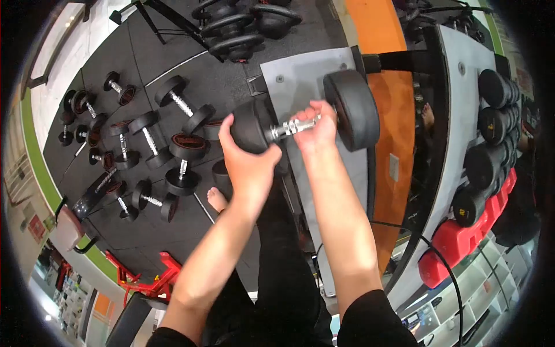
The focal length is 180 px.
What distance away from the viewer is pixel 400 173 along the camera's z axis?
62.0 centimetres

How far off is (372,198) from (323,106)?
0.403m

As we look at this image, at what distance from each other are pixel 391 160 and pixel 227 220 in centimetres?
72.2

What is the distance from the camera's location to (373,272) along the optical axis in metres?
0.220

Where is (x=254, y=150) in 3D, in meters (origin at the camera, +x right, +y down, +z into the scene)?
(-0.036, -0.041, 0.299)

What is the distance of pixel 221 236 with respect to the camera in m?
0.244

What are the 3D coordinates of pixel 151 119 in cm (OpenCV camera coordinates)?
(-63.6, -28.6, 72.0)

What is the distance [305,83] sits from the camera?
38.4cm

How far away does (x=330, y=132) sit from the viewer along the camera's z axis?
0.302m

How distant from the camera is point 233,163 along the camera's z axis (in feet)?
0.912

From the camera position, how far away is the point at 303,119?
0.345m

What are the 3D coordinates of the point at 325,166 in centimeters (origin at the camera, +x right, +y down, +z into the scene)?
(8.4, -1.4, 29.1)

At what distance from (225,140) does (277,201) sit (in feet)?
0.998

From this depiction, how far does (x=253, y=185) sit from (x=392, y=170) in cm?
69.4

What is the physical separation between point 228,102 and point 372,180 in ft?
2.168

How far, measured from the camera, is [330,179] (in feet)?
0.921

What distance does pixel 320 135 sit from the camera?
306mm

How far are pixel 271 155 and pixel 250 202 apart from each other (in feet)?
0.280
